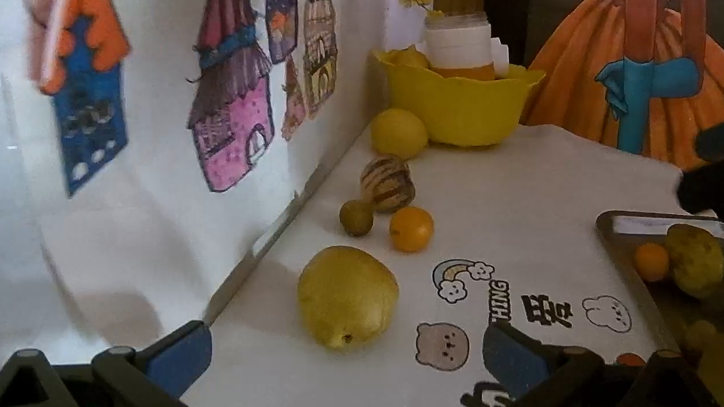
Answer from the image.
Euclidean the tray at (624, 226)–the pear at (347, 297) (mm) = 307
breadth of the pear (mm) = 53
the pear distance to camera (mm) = 211
